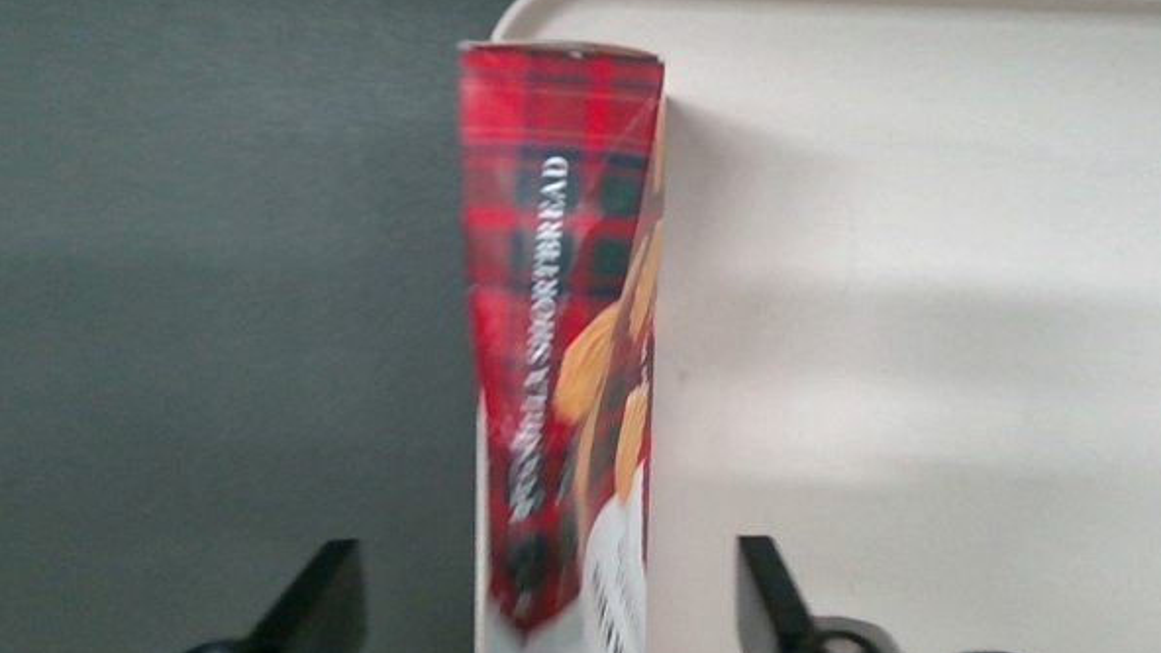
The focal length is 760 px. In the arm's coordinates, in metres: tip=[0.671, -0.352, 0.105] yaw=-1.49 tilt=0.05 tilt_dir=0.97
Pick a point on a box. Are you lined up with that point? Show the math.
Box: pixel (565, 401)
Going straight down, the gripper lands at: (543, 555)
Error right in the picture: about 0.006 m
Error up in the picture: about 0.036 m
Picture right, in the arm's axes = (cos(yaw), sin(yaw)) = (cos(-1.49), sin(-1.49)) = (0.081, -0.997)
Picture up, in the arm's axes = (-sin(yaw), cos(yaw)) = (0.997, 0.081)
Move = error right * picture right + error up * picture up = 0.006 * (0.081, -0.997) + 0.036 * (0.997, 0.081) = (0.036, -0.003) m
Goal = tip + move = (0.671, -0.352) + (0.036, -0.003) = (0.707, -0.355) m
Length of the move = sqrt(0.036^2 + (-0.003)^2) = 0.036 m
Lined up (within 0.02 m)? 0.036 >= 0.02, so no
